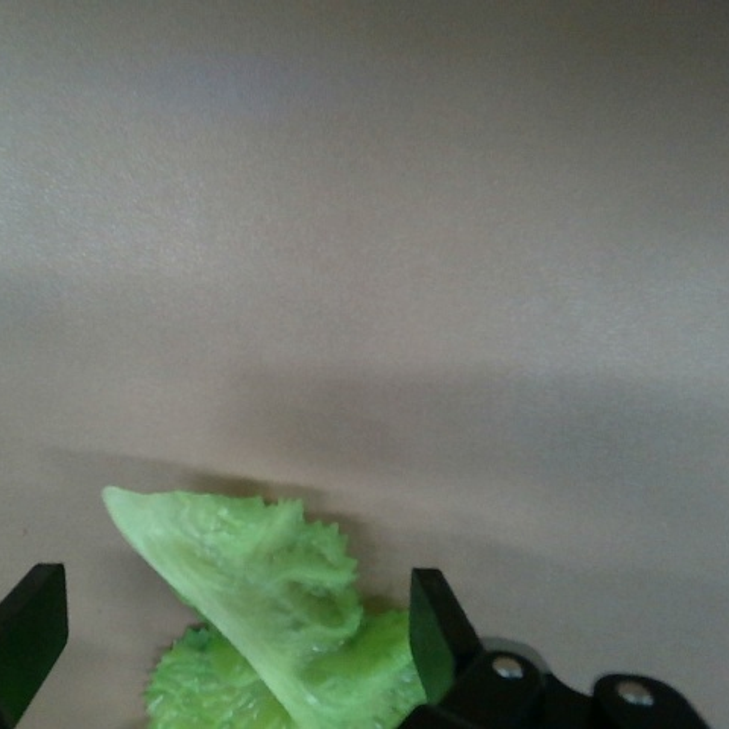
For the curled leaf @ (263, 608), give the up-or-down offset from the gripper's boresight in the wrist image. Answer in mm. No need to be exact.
5 mm down
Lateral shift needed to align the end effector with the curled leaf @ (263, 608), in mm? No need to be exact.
6 mm right
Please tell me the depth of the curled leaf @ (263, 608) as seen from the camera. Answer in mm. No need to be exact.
159 mm
